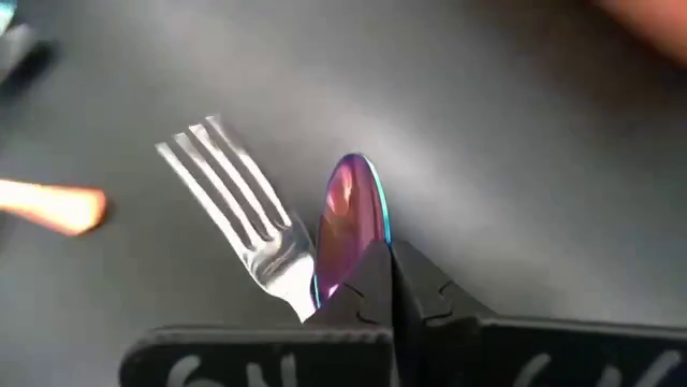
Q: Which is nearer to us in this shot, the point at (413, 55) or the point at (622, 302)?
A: The point at (622, 302).
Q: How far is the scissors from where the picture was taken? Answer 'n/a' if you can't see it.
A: n/a
